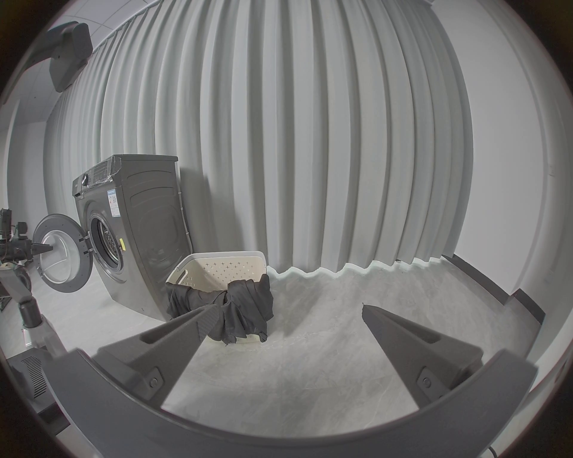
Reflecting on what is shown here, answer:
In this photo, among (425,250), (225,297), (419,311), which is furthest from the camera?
(425,250)

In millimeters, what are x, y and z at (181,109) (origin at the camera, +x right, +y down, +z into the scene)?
(-667, -758, 711)

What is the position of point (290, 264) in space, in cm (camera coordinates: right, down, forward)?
(2.8, 26.9, 113.7)

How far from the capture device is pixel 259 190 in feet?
3.086

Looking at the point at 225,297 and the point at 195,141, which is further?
the point at 195,141

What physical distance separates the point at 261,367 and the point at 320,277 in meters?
0.717

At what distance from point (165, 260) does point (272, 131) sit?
91.5 cm

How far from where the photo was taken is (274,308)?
81.4cm

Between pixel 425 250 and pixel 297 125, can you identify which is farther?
pixel 425 250

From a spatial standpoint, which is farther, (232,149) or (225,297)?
(232,149)

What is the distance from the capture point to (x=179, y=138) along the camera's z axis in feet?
2.558

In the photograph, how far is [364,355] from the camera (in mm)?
512

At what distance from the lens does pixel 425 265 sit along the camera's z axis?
108.4 centimetres

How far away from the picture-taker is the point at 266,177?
926 millimetres

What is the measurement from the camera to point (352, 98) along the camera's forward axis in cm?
70.1

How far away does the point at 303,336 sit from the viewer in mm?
639

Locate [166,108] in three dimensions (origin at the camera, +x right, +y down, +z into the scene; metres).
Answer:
(-0.827, -0.833, 0.719)

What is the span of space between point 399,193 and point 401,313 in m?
0.767

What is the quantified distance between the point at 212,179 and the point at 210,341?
0.895 meters

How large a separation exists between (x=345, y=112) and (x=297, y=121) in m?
0.290

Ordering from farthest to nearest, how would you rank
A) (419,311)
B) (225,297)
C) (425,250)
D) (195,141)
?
(425,250) > (195,141) > (419,311) > (225,297)

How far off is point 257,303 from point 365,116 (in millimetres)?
1151

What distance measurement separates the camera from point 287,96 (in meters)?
0.728
